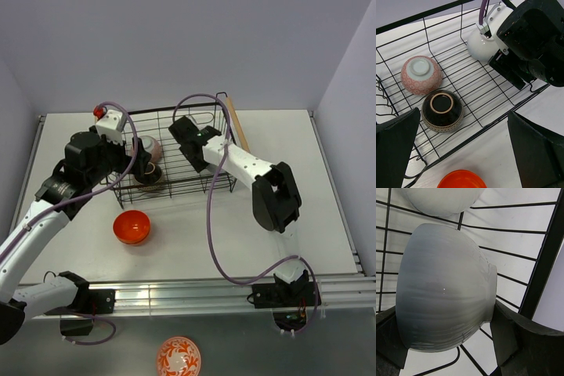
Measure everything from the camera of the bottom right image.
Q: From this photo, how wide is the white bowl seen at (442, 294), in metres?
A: Looks like 0.07 metres.
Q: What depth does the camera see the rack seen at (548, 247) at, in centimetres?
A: Roughly 14 centimetres.
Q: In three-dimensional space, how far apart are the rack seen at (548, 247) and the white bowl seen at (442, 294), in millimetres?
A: Straight line: 112 millimetres.
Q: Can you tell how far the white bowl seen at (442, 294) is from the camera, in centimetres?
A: That's 10 centimetres.
